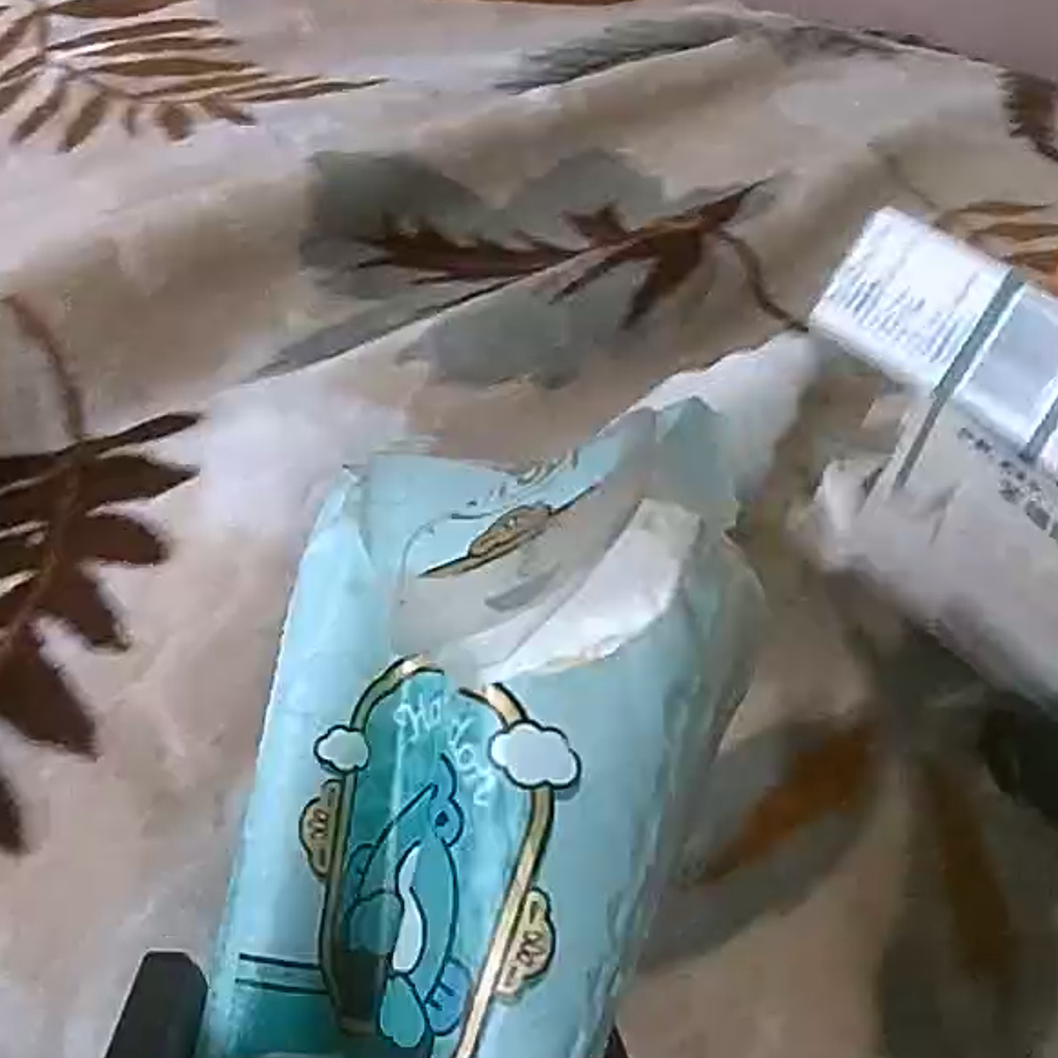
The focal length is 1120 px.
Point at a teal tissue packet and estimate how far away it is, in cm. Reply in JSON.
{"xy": [508, 685], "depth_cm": 9.4}
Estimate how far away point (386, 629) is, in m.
0.102
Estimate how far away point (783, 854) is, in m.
0.182
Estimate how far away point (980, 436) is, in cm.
20.3
